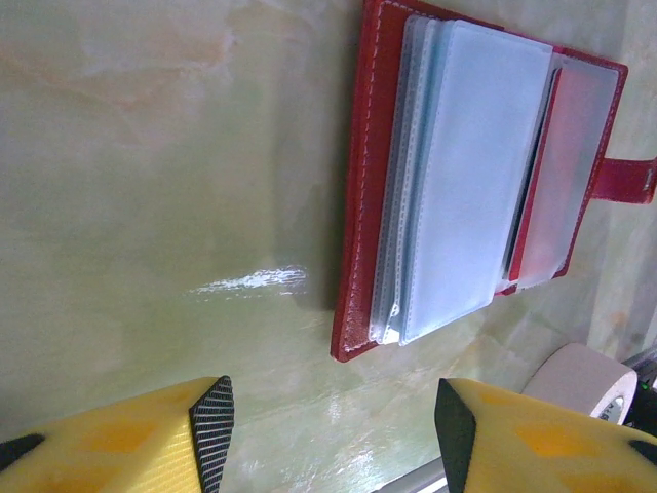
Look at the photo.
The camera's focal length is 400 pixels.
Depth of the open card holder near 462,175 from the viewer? 12.3cm.
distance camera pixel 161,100 Close to 8.0cm.
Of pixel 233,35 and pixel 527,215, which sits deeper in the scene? That's pixel 527,215.
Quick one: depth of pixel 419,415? Roughly 18.5cm.
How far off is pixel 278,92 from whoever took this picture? Its depth is about 9.4cm.
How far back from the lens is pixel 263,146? Looks like 9.6cm.
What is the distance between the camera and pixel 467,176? About 12.5cm from the camera.
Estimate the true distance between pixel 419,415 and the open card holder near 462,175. Straight line: 11.7cm.
